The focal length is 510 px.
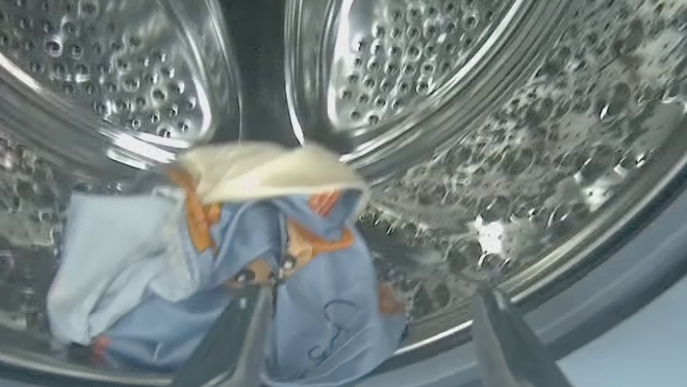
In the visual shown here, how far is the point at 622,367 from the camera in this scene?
5.68 inches

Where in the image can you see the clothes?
[221, 276]

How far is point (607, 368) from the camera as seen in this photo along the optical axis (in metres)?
0.149

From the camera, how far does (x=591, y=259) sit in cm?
16.6

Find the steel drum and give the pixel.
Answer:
(35,36)

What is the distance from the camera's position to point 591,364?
15.4 centimetres
